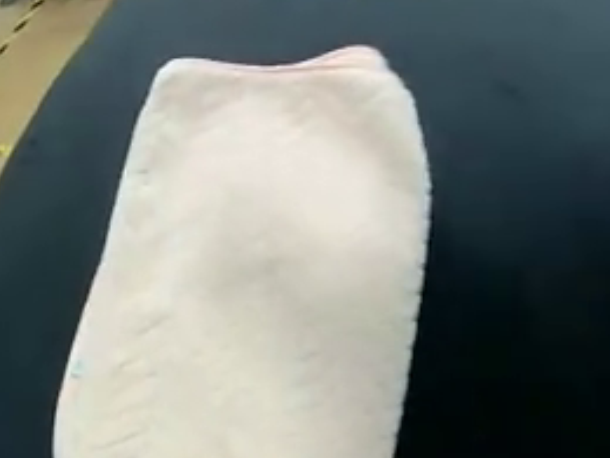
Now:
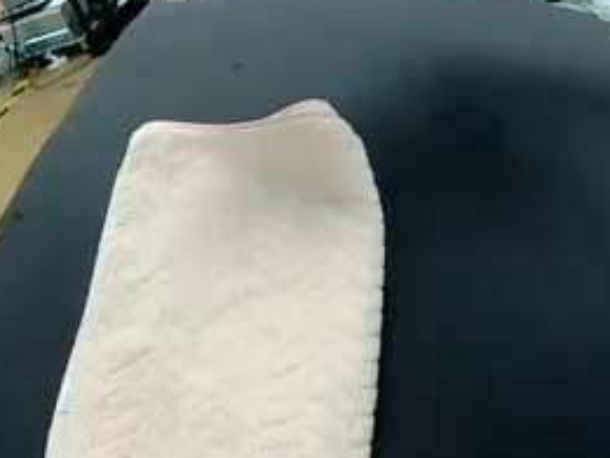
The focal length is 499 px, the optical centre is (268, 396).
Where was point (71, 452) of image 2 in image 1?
[82, 422]
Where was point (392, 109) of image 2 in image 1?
[443, 64]
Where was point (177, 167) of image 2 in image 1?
[205, 112]
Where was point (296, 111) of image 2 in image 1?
[341, 58]
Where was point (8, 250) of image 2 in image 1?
[22, 186]
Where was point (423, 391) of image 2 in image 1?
[454, 383]
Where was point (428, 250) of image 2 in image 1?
[472, 227]
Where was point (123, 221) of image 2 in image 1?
[144, 169]
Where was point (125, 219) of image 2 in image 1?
[146, 166]
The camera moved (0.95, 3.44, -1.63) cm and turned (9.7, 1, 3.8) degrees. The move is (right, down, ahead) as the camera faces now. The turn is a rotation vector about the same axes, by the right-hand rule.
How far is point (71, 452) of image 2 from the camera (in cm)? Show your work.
Match in image 1: (82, 422)
Lens distortion: too large to triangulate
Estimated depth: about 28.5 cm
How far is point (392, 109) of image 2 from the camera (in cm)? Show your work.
Match in image 1: (443, 64)
Lens distortion: too large to triangulate
Estimated depth: about 37.4 cm
